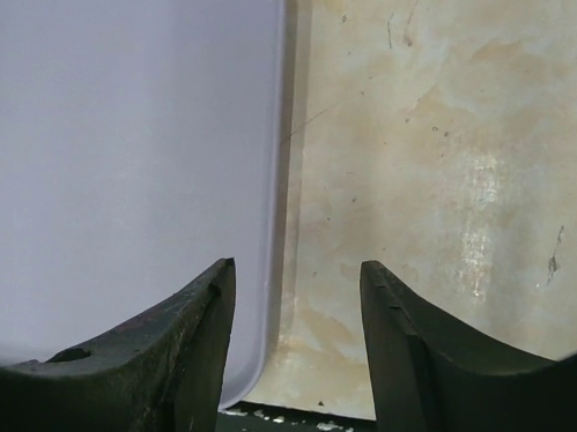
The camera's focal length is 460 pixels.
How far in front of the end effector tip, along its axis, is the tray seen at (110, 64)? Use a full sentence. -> The tray seen at (110, 64) lies ahead of the gripper tips, along the gripper axis, by 11.7 centimeters.
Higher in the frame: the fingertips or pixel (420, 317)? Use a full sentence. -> The fingertips are higher in the frame.
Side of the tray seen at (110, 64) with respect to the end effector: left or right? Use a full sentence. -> To reach the tray seen at (110, 64), the hand has to go left.
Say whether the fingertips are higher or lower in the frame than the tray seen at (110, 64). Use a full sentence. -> The fingertips are lower in the frame.
